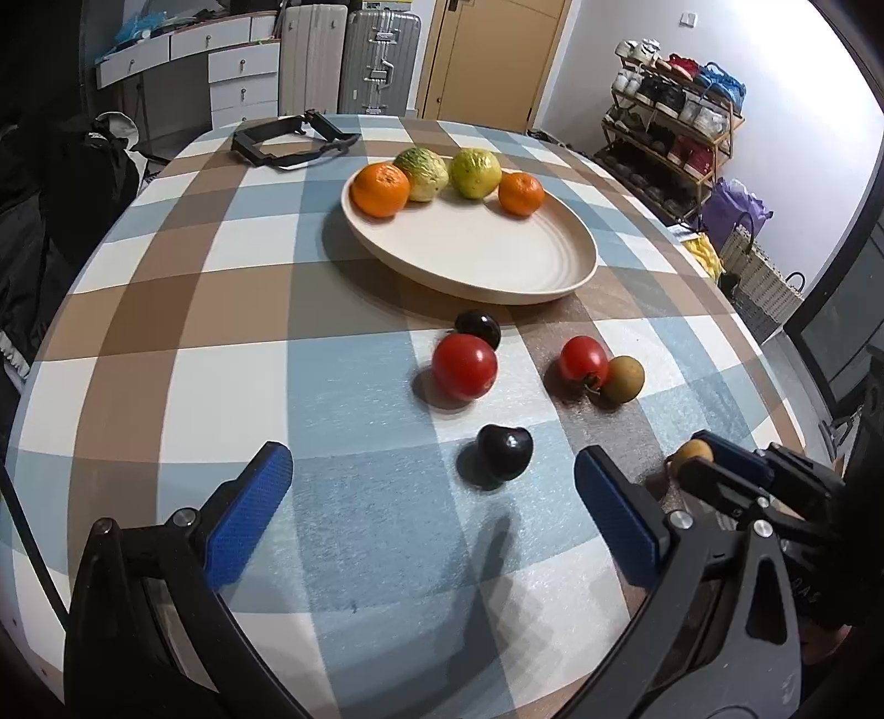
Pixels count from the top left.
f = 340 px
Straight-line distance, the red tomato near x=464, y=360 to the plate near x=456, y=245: 123 millimeters.
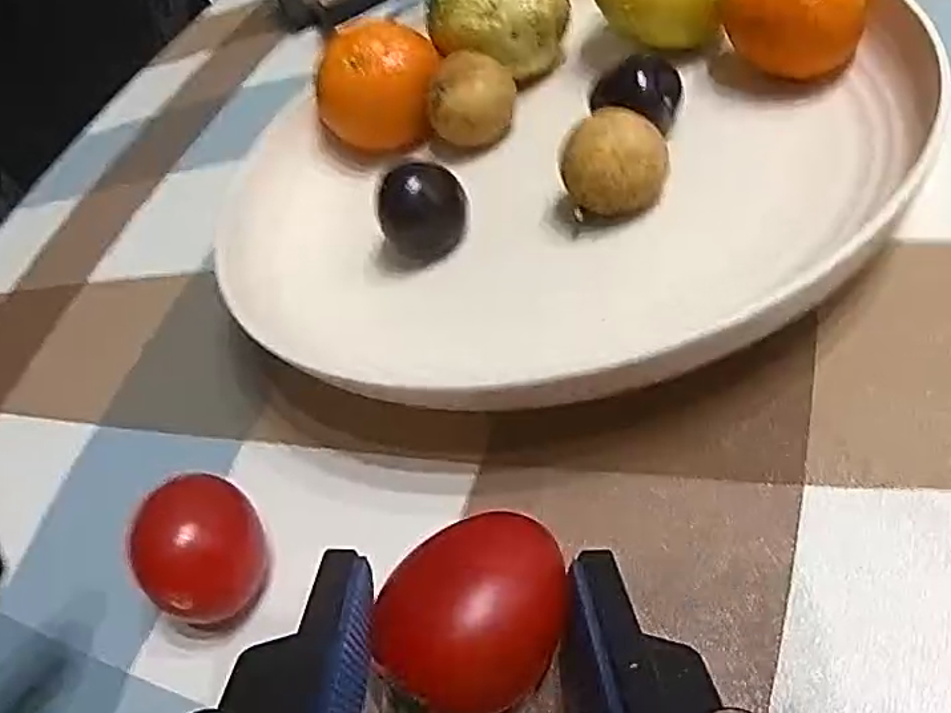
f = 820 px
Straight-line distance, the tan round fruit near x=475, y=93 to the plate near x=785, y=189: 91 millimeters.
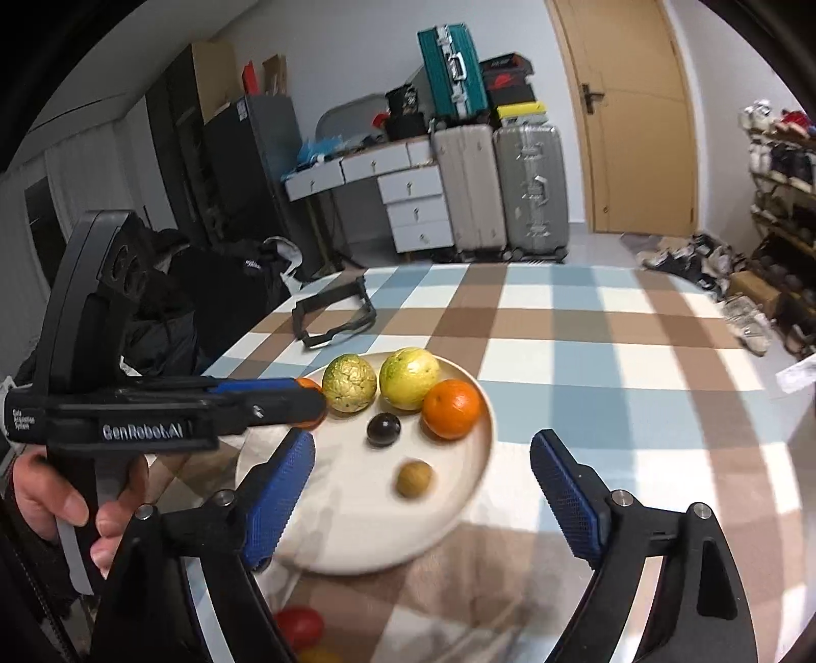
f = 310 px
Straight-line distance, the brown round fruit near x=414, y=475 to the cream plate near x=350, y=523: 56 millimeters.
